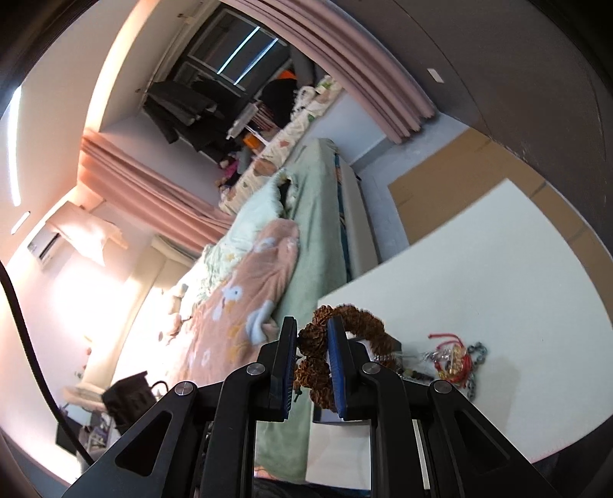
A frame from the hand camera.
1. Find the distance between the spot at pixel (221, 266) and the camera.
Approx. 113.6 centimeters.
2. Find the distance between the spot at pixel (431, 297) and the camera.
Approx. 29.3 centimeters.
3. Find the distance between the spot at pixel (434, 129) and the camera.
Approx. 121.5 centimeters.
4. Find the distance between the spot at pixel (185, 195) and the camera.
Approx. 186.7 centimeters.
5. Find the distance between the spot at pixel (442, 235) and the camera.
Approx. 32.8 centimeters.
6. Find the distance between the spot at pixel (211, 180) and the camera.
Approx. 223.8 centimeters.
